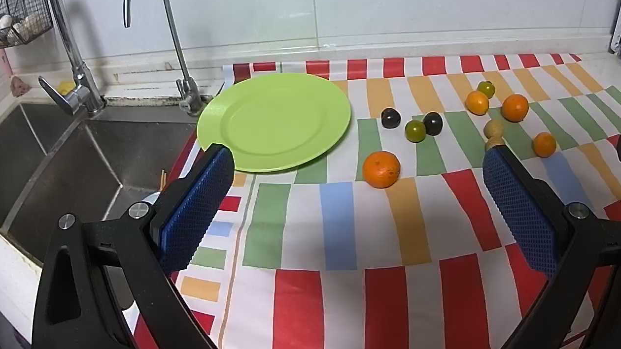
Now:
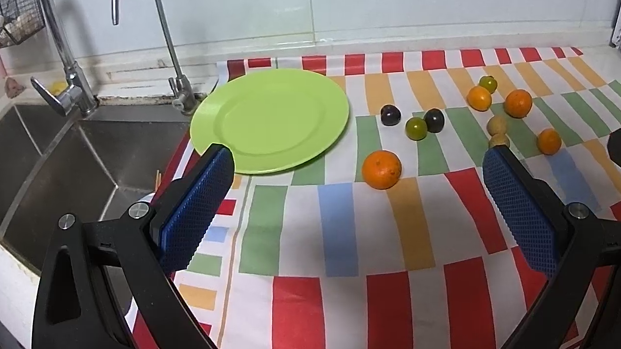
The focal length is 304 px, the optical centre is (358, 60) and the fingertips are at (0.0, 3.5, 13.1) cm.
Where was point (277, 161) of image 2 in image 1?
[281, 161]
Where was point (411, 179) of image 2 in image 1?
[410, 179]
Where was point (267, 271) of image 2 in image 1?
[269, 264]
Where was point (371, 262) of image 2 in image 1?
[370, 257]
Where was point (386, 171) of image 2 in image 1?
[385, 170]
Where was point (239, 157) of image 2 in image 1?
[243, 157]
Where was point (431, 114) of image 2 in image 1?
[429, 118]
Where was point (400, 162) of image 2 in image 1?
[399, 162]
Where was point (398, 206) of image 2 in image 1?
[397, 204]
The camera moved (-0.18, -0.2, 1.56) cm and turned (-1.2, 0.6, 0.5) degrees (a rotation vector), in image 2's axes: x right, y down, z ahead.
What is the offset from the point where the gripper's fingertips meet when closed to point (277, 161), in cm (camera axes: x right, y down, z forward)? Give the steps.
In image 1: (281, 161)
Lens distortion: small
With the camera's turn undone = (281, 161) rotated by (1.2, -0.6, -0.5) degrees = (279, 155)
Shift in y = 155 - 161 = -6 px, too small to triangulate
Estimated depth ≈ 31.7 cm
Right of the camera ≈ -9.0 cm
Down from the camera ≈ 11.3 cm
From the fingertips = (right, down, depth) - fingertips = (-9.0, 11.3, 31.7) - (0.0, 3.5, 13.1) = (-9.0, 7.8, 18.6) cm
Between the fingers? no
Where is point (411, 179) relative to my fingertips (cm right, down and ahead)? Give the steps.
In image 1: (410, 179)
Lens distortion: small
With the camera's turn undone = (410, 179) rotated by (1.2, -0.6, -0.5) degrees = (407, 171)
Shift in y = 171 - 179 = -8 px, too small to triangulate
Estimated depth ≈ 30.9 cm
Right of the camera ≈ 5.8 cm
Down from the camera ≈ 13.0 cm
From the fingertips = (right, down, depth) - fingertips = (5.8, 13.0, 30.9) - (0.0, 3.5, 13.1) = (5.8, 9.5, 17.8) cm
Between the fingers? no
